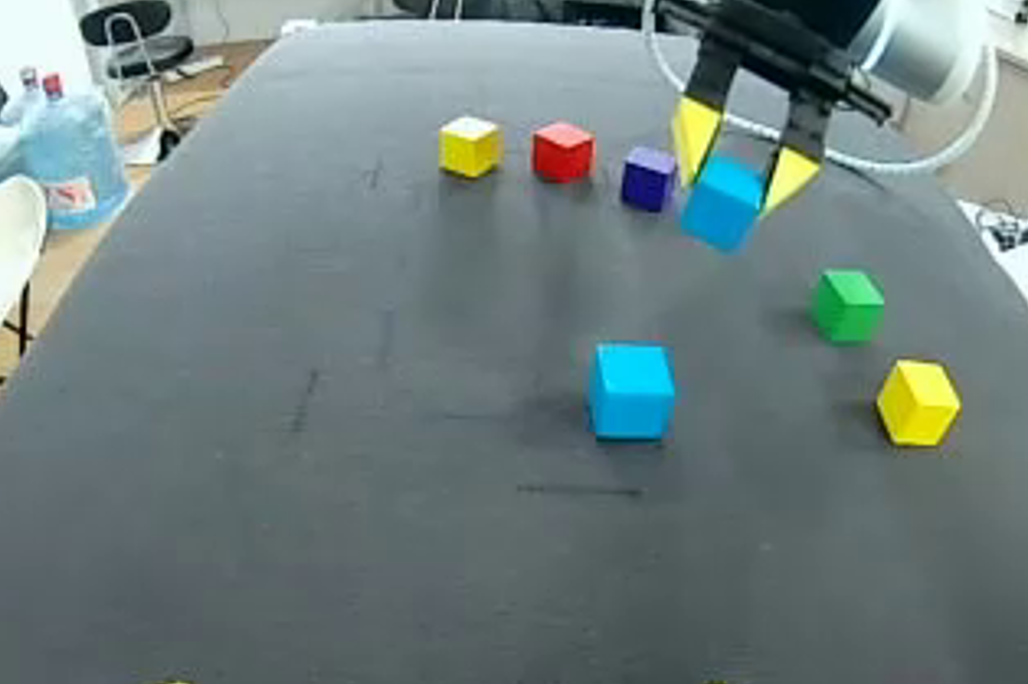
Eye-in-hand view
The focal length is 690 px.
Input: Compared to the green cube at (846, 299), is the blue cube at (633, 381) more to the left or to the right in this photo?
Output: left
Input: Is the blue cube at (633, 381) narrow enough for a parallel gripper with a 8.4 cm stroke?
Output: yes
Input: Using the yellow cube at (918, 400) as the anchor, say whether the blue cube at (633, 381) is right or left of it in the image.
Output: left
